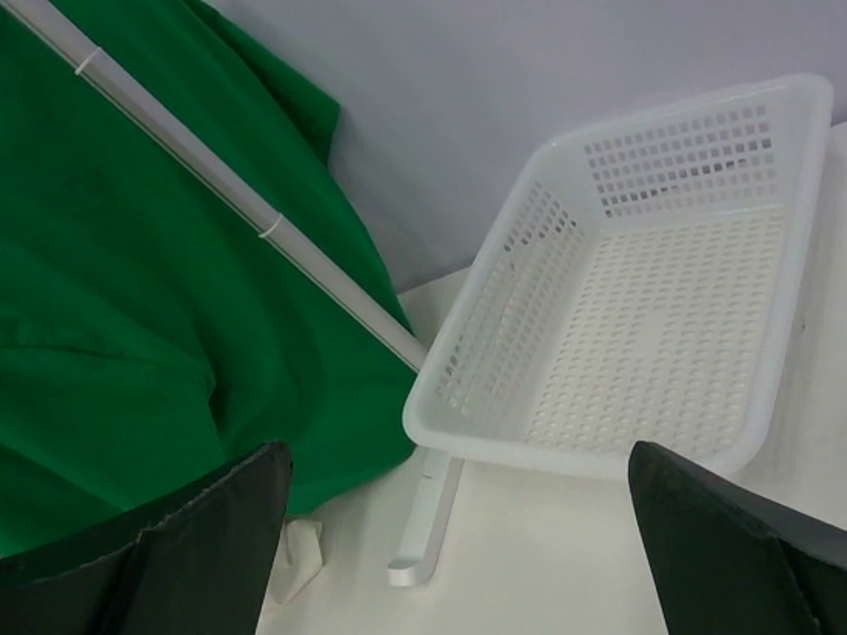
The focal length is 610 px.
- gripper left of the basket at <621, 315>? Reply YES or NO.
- YES
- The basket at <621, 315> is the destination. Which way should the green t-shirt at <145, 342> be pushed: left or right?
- right
